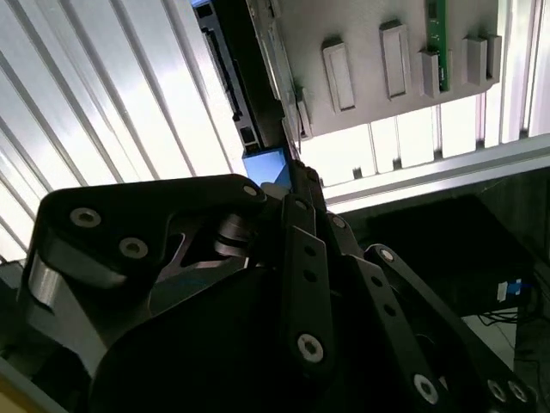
In camera coordinates, point (367, 120) has a depth of thirty-one centimetres.
Between point (261, 274) and point (181, 161), the one closer to the camera is point (261, 274).
Along the optical axis, point (367, 74) is offset behind point (116, 337) by twenty-two centimetres.
The Euclidean distance from point (278, 197) to point (181, 161) measures twenty-three centimetres.
Of the two, point (505, 180) and point (278, 197), the one nearest the camera is point (278, 197).
